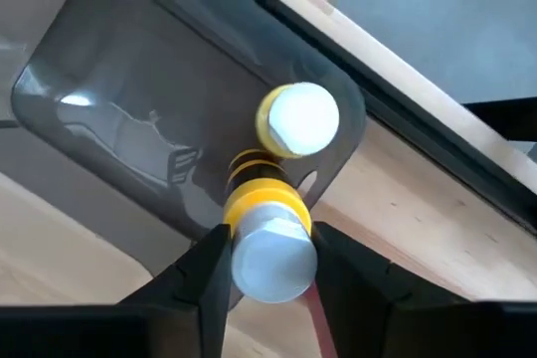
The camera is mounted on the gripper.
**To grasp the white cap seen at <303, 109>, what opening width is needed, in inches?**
Just about 1 inch.

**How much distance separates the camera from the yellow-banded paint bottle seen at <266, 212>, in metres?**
I'd say 0.11 metres.

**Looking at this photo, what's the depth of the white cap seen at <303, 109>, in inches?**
It's about 5 inches away.

